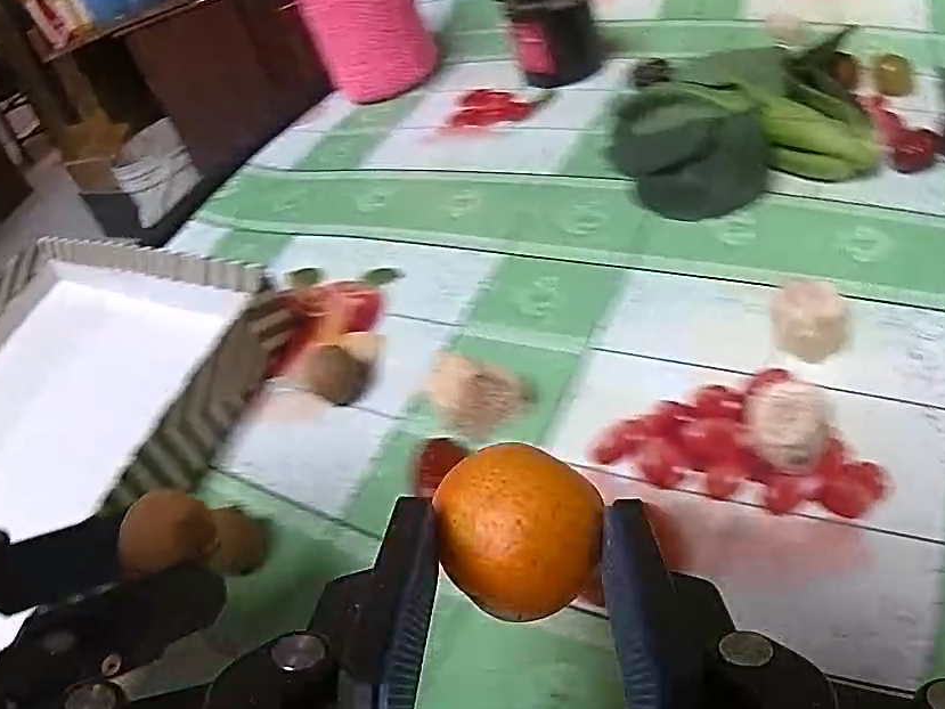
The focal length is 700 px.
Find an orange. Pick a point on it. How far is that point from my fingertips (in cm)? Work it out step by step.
Where the fingertips would meet: at (521, 531), depth ~ 12.9 cm
Orange: at (518, 518), depth ~ 11.3 cm
Ahead = object depth - fingertip depth = 11.3 - 12.9 = -1.6 cm
Right of the fingertips ~ -0.1 cm
Down from the fingertips ~ -0.7 cm
Total distance = sqrt(ahead**2 + right**2 + down**2) = sqrt((-1.6)**2 + (-0.1)**2 + (-0.7)**2) = 1.7 cm
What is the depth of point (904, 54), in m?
0.36
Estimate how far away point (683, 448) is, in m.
0.22
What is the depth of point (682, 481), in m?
0.21
